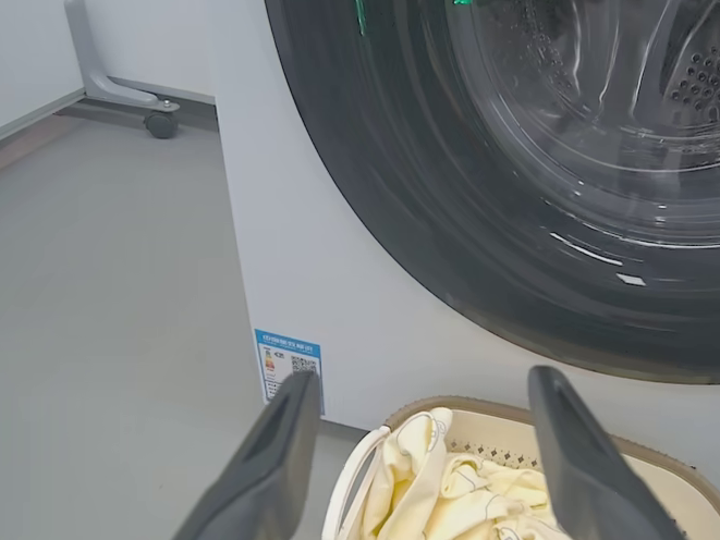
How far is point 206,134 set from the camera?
3.300 feet

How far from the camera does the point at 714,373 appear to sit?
276 millimetres

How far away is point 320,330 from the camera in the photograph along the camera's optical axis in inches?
16.22

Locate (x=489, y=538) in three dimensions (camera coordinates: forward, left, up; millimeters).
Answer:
(320, -80, -166)

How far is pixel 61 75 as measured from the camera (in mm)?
949

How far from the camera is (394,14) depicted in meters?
0.248

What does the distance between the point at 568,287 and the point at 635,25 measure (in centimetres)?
13.9

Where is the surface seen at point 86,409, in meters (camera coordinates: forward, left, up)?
(0.554, 0.271, -0.140)

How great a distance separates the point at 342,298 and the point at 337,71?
0.167 meters

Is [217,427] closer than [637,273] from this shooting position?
No

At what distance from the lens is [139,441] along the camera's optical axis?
1.731 feet

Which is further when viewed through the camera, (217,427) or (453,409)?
(217,427)

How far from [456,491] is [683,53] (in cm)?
28.4

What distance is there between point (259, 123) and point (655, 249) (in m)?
0.230

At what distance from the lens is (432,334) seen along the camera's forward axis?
38.1 cm

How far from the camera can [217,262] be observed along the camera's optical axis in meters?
0.736

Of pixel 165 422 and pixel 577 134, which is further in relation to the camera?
pixel 165 422
